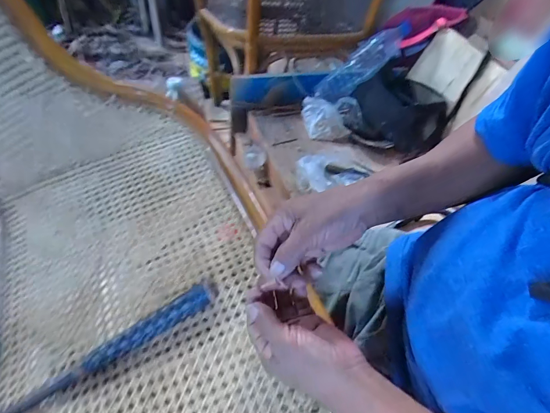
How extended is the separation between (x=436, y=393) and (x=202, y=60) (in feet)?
5.411

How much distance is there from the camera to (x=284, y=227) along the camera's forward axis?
32.9 cm

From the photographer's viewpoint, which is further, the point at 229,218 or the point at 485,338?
the point at 229,218

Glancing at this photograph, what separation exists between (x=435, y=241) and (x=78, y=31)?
2.345 m

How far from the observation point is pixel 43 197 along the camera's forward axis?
556 mm

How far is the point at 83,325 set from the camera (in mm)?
428

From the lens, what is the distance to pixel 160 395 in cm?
36.8

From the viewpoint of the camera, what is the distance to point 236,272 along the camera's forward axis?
1.455ft

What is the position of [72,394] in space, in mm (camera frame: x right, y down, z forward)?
(-234, 218, 384)

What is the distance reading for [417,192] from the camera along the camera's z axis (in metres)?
0.337

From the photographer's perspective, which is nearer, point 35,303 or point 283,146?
point 35,303

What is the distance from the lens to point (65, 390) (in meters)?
0.388

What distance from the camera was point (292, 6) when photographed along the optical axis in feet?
3.481

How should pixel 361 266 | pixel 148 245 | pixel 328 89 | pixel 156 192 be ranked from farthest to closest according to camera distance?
1. pixel 328 89
2. pixel 156 192
3. pixel 148 245
4. pixel 361 266

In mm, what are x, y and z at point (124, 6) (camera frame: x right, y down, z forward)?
(-1007, -1338, 2222)

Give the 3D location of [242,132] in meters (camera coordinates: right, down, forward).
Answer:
(-0.090, -0.205, 0.923)

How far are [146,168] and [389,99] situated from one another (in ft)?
2.033

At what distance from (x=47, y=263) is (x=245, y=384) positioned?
347 millimetres

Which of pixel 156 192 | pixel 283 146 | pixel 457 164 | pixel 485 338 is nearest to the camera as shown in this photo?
pixel 485 338

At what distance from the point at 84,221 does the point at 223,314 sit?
0.287 metres

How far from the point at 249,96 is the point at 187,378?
65.8 centimetres

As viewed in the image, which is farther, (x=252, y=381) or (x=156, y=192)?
(x=156, y=192)

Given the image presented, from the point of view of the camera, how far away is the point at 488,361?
238 millimetres
